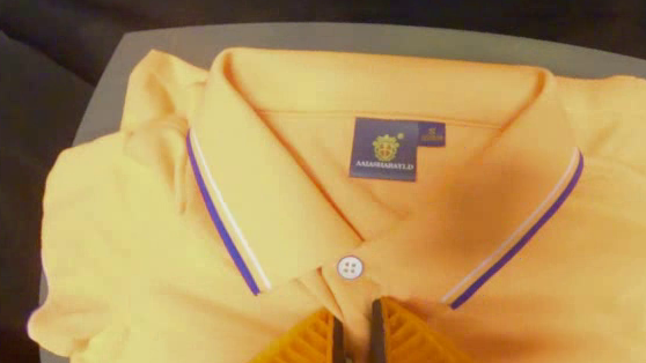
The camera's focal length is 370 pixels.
Question: Taking depth into account, what's the distance between the spot at pixel (x=522, y=128) and the orange polo shirt located at (x=168, y=249)? Round it.
Answer: About 7 in.

Question: Report the depth value at the orange polo shirt located at (x=168, y=249). Round it.
Answer: About 7 in.

Question: Please report the distance between the lens and the spot at pixel (x=284, y=95). Round it.
Answer: About 7 in.

Question: What distance separates the spot at pixel (x=224, y=93) from the camera? Round it.
Answer: About 7 in.

Question: What's the distance to the spot at pixel (x=423, y=200) from the camera position? Round it.
Answer: About 6 in.

Question: camera to the spot at pixel (x=189, y=326) distance pls
Round it.
Answer: About 6 in.

Question: The spot at pixel (x=284, y=95) and the spot at pixel (x=219, y=223): distance? Round it.
Answer: About 3 in.

